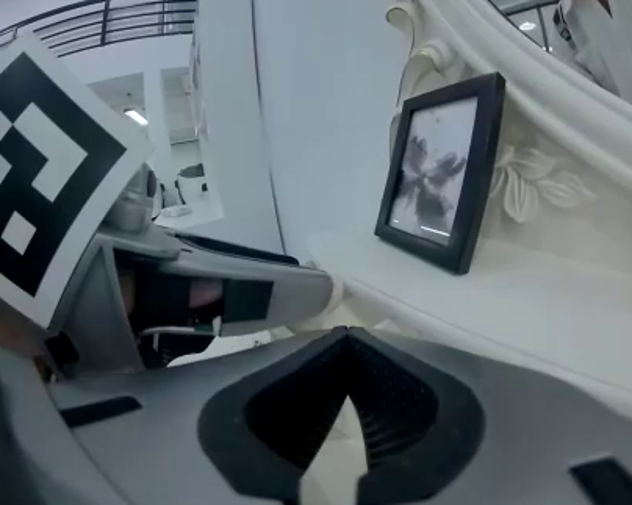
> Work out how far the spot at pixel column 293, row 85 is from the camera's viewpoint. (in cm) Leave out the unit.
59.5
> What's the distance to the spot at pixel column 463, row 130 from the camera position, in cm? Leave out the unit.
14.5
> camera-to-spot at pixel column 410, row 132 minus camera-to-spot at pixel column 282, row 300, in cm? Leave out the unit.
8.1
> The spot at pixel column 229, row 268 and the spot at pixel column 454, row 265: which of them is farther from the lens?
spot at pixel column 454, row 265
> Is the spot at pixel column 426, row 232 less than 40 cm from the camera? Yes or no?
yes
> how far between the spot at pixel column 293, row 85 and the spot at pixel column 410, row 132
(in cm) Leave out the unit.
56.2
